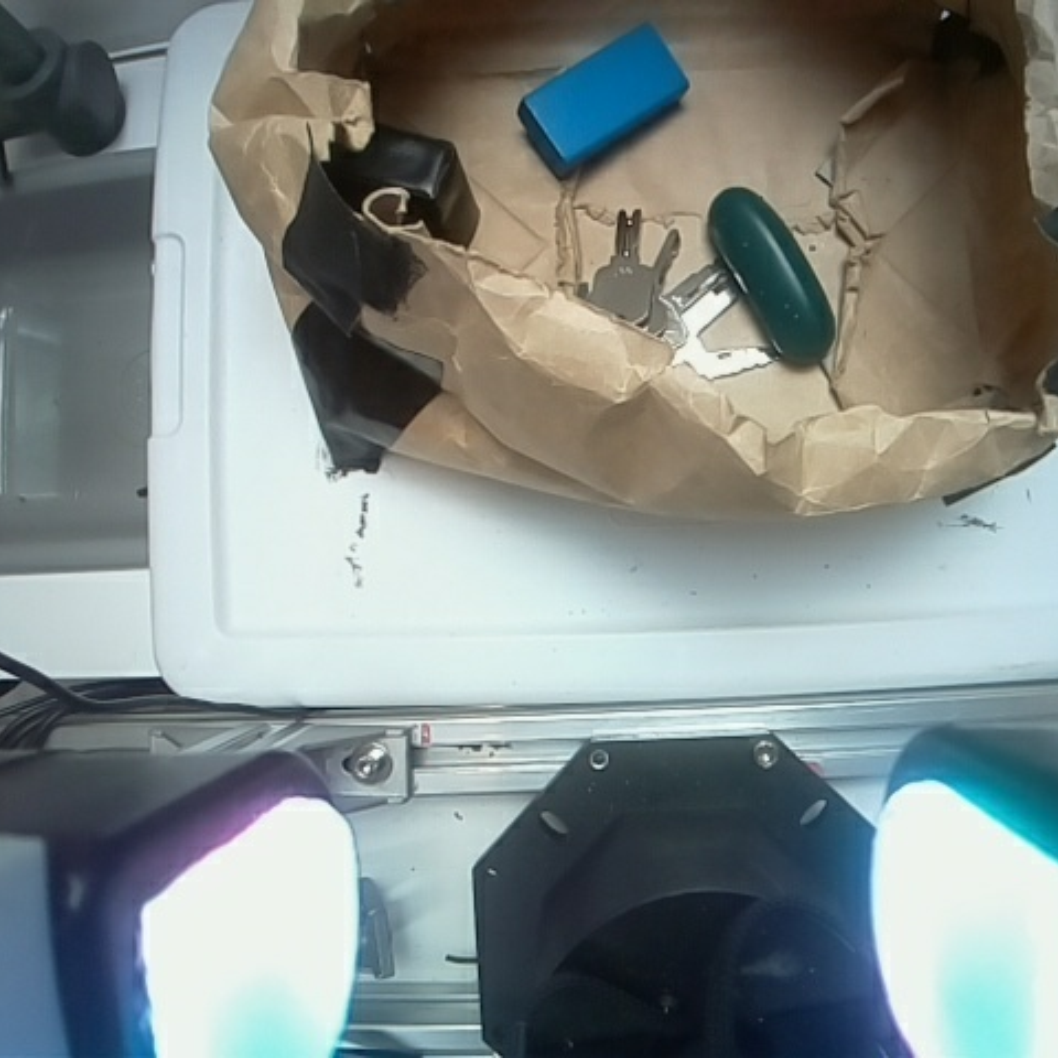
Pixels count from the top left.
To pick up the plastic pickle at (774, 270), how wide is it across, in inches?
roughly 1 inch
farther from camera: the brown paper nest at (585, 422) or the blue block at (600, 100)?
the blue block
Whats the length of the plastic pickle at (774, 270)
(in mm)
roughly 74 millimeters
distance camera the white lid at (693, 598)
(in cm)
roughly 28 centimeters
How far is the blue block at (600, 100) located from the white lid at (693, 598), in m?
roughly 0.19 meters
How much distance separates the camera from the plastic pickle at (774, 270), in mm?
roughly 265 millimeters
